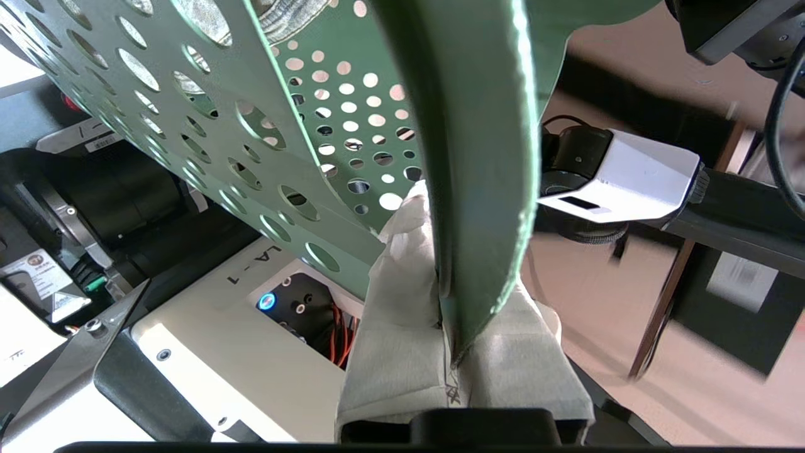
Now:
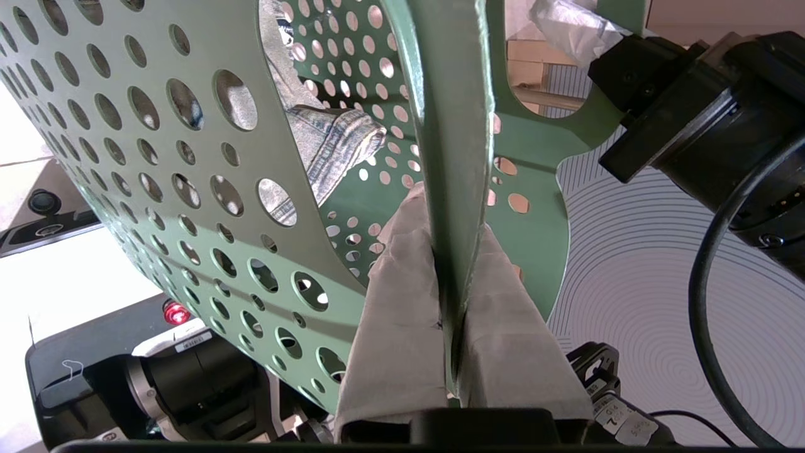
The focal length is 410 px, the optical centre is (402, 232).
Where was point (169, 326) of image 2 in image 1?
[72, 119]
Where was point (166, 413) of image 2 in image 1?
[95, 238]
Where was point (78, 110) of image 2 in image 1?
out of view
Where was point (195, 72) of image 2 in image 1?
out of view
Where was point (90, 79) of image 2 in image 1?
out of view
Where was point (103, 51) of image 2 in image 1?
out of view
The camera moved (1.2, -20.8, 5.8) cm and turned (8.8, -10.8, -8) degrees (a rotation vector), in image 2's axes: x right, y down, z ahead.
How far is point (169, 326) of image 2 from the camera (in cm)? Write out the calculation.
Match in image 1: (72, 119)
Lens distortion: small
Corrected for the turn = (72, 119) rotated by (-8.8, 10.8, 8) degrees = (203, 160)
Disparity in y = 160 - 326 = -166 px
Pixels from centre = 160 - 232 = -72 px
Depth = (focal length * move down - pixels from centre * move ahead) / disparity = (410 * (-20.8) - (-72) * 5.8) / (-166) = (-8528 - (-417.6)) / (-166) = -8110.4 / (-166) = 48.9 cm
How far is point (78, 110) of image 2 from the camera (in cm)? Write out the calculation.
Match in image 1: out of view, so can't triangulate
Depth: about 20.7 cm
